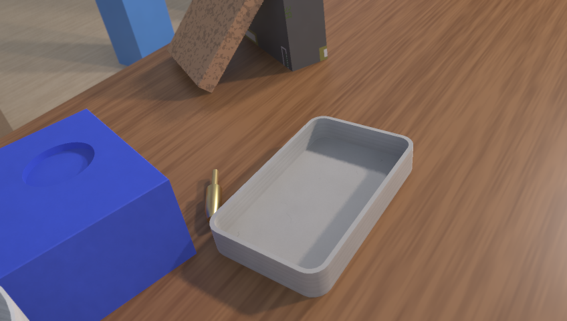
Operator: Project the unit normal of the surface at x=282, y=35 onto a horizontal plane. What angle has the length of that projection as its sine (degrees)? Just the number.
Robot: 90
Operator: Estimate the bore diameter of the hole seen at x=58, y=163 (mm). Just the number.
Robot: 36
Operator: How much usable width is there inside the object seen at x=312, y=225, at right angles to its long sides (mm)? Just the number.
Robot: 64
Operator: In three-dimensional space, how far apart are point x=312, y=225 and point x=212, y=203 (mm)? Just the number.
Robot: 58
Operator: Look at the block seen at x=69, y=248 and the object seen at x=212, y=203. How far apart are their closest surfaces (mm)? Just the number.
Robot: 15
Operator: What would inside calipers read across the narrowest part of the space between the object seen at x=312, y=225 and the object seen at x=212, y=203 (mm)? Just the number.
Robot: 6
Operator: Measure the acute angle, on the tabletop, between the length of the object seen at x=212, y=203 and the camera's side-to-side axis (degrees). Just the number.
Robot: 85
